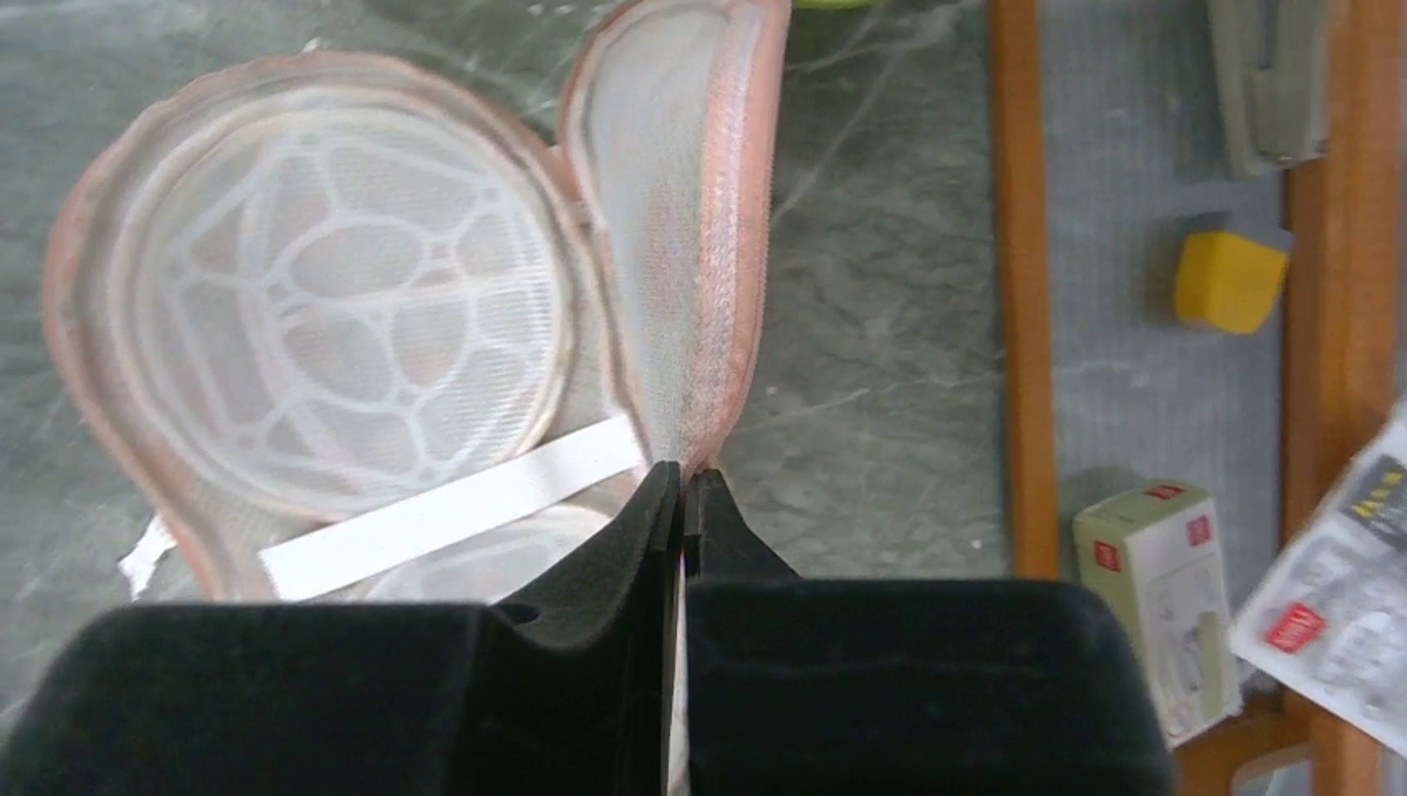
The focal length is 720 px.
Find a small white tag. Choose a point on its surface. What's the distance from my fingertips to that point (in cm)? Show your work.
Where the fingertips would meet: at (688, 485), depth ≈ 14.9 cm
Small white tag: at (319, 563), depth ≈ 25.8 cm
Forward = object depth - fingertip depth = 25.8 - 14.9 = 10.9 cm
Right of the fingertips ≈ -13.7 cm
Down from the fingertips ≈ 4.2 cm
Distance = √(forward² + right² + down²) = √(10.9² + (-13.7)² + 4.2²) = 18.0 cm
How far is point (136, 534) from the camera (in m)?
0.262
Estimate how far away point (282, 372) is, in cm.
25.8
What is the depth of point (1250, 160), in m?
0.342
